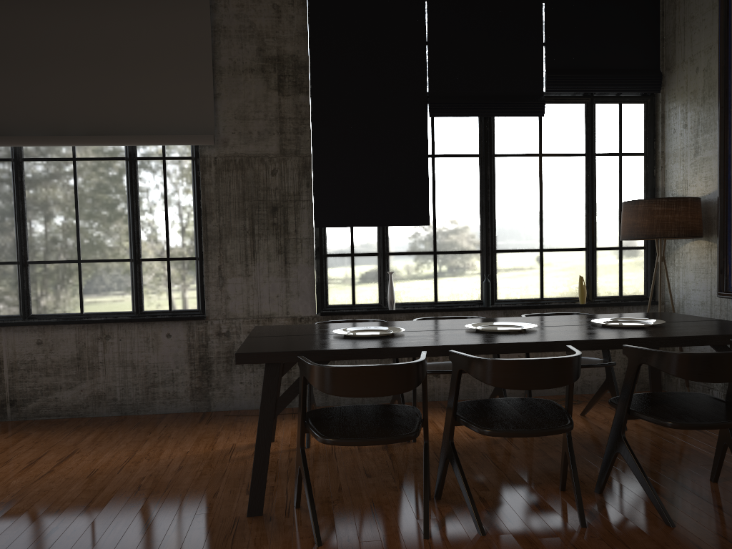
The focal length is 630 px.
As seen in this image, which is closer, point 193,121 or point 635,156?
point 193,121

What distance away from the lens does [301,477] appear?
385 centimetres

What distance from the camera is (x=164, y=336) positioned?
21.4 ft

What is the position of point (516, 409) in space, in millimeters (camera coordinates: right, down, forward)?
(930, 711, 3915)

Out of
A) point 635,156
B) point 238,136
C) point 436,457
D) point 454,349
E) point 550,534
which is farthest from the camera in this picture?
point 635,156

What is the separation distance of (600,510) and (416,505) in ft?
3.63

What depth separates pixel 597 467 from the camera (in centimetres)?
459

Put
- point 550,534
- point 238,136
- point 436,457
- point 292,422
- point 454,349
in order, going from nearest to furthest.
point 550,534
point 454,349
point 436,457
point 292,422
point 238,136

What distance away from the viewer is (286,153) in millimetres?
6542

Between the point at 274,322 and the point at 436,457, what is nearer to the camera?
the point at 436,457

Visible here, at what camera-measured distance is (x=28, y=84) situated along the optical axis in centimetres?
623

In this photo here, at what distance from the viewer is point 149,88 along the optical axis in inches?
250

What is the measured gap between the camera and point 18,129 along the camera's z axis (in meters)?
6.23

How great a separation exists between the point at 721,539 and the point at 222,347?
4.72m

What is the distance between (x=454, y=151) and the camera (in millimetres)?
6816

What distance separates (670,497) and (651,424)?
1830 mm

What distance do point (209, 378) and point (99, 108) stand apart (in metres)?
2.92

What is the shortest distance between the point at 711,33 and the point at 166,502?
634 centimetres

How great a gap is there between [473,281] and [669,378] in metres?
2.42

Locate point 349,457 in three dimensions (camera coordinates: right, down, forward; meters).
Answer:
(-0.13, 1.27, 4.96)

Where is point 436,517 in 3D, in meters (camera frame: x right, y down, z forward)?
(0.42, 1.32, 3.76)

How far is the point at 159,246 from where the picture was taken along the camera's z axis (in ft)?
21.5

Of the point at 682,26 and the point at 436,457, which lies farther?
the point at 682,26
